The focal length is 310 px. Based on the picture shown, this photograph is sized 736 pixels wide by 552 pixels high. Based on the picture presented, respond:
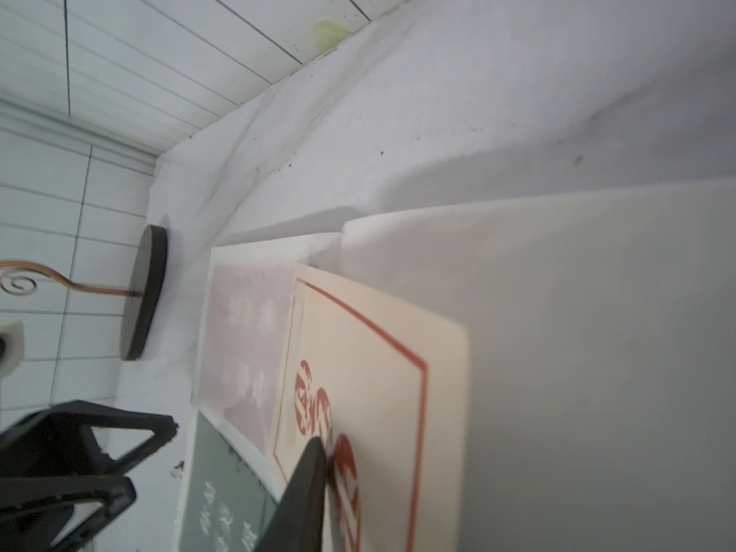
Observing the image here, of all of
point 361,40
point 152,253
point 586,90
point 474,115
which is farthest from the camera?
point 152,253

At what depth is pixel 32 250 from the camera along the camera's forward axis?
20.15 inches

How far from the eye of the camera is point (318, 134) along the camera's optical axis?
7.49 inches

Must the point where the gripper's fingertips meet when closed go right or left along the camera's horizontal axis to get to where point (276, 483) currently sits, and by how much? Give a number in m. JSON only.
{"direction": "left", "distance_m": 0.043}

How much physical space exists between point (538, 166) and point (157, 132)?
586mm

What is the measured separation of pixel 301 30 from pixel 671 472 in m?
0.271

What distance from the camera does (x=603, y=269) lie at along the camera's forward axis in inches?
3.12

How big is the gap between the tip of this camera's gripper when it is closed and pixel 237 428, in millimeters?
138

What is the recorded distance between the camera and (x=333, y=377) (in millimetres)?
108

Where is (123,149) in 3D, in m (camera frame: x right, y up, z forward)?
(-0.481, 0.231, 0.578)

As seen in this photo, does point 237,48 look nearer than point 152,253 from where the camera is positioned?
Yes

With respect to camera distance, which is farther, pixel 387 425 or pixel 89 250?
pixel 89 250

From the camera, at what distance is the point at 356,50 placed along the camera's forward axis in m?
0.174

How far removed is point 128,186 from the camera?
59.7 centimetres

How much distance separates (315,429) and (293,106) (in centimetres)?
19.9

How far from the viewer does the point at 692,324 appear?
0.226ft

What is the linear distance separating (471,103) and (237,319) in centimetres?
19.3

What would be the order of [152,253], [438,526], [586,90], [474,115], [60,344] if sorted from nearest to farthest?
[438,526] < [586,90] < [474,115] < [152,253] < [60,344]

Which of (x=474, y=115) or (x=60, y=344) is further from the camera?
(x=60, y=344)

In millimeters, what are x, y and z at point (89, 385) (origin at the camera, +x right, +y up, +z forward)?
(-561, -205, 587)

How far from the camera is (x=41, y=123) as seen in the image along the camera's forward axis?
49.4 cm

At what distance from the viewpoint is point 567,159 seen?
0.308ft

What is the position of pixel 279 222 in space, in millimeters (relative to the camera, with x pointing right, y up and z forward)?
(-62, 34, 210)

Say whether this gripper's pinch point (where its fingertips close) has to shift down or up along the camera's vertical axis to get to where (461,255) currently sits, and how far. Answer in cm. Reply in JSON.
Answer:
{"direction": "up", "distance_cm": 5.7}

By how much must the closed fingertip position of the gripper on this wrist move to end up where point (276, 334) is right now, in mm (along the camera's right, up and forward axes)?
(-49, 19, 83)

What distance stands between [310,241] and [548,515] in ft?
0.454

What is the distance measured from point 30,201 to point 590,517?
2.601 feet
